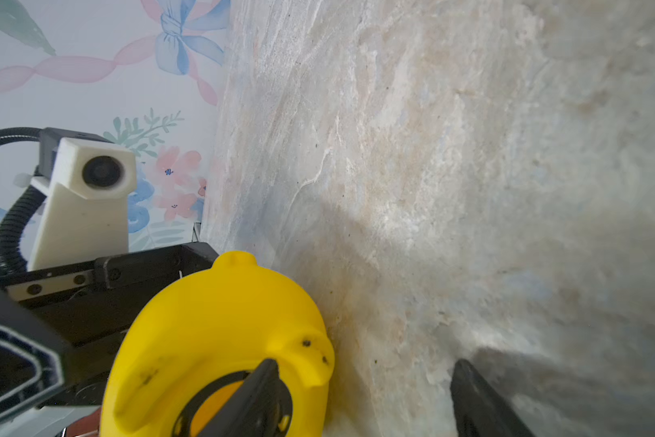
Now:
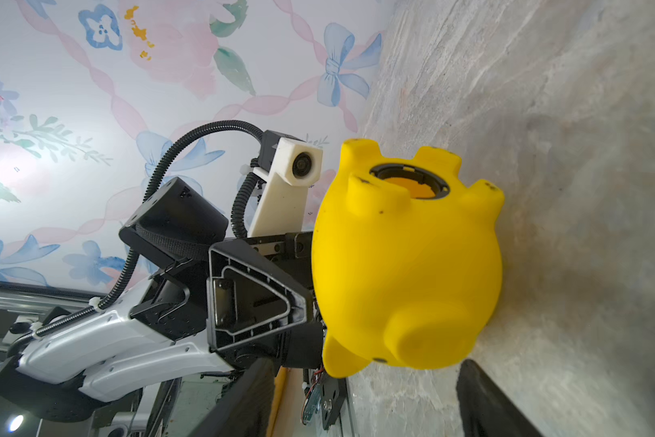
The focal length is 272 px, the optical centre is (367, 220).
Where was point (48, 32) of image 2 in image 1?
out of view
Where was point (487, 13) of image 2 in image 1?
out of view
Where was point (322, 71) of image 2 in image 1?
[158, 29]
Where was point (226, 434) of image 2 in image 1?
on the gripper
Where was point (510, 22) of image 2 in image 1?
out of view
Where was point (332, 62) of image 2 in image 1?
[171, 20]
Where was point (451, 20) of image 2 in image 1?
out of view
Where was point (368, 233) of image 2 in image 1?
moved
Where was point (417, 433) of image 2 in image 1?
hidden
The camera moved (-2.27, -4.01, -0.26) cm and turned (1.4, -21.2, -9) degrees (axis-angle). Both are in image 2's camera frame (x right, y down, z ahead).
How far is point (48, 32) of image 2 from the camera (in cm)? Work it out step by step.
Same point in image 1: out of view, so can't triangulate
Estimated depth ≈ 43.1 cm
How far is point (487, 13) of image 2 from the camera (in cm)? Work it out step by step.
Same point in image 1: out of view, so can't triangulate
Estimated depth ≈ 21.2 cm
